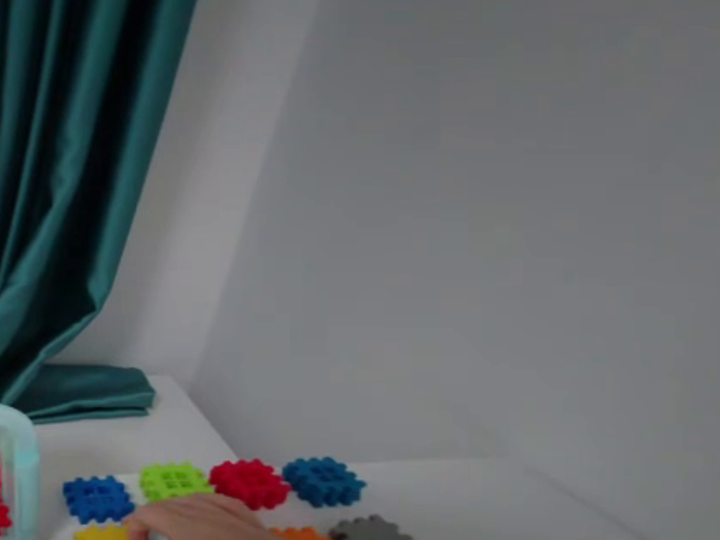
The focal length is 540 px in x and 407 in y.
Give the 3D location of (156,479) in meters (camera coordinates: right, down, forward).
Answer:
(-0.132, 0.223, 0.420)

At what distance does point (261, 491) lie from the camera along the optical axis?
45.5 centimetres

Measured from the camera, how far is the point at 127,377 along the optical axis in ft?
3.31

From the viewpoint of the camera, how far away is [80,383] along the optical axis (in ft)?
3.13

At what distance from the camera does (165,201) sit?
1.06 m

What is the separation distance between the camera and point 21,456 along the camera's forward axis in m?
0.28

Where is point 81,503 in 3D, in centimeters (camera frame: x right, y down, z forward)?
(-18.1, 23.8, 37.0)

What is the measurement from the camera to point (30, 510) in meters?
0.28

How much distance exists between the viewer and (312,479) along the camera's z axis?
501 millimetres

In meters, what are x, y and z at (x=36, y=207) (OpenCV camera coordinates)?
(-0.412, -0.152, 0.748)

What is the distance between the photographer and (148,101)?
725mm

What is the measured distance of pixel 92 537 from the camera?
1.028 feet
